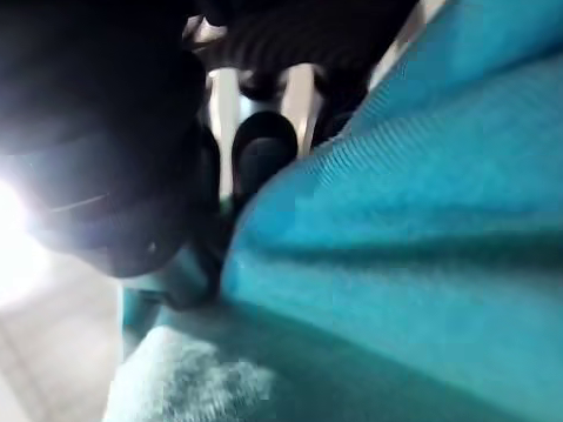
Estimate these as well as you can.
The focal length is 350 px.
Operator: depth of the spot at (190, 203)
Robot: Somewhere near 7.3 cm.
Operator: What's the depth to the spot at (475, 13)?
Robot: It's roughly 4.6 cm from the lens.
Operator: What's the distance from my viewpoint to the spot at (541, 380)?
Robot: I'd estimate 4.4 cm.
Operator: Determine whether the spot at (113, 67) is positioned at a distance of less than 10 cm from the camera.
Robot: yes
Operator: Quick one: depth of the spot at (518, 352)?
Robot: Estimated at 4.6 cm.
Operator: Give me the direct distance from the spot at (541, 380) to the spot at (113, 67).
Robot: Close to 6.7 cm.
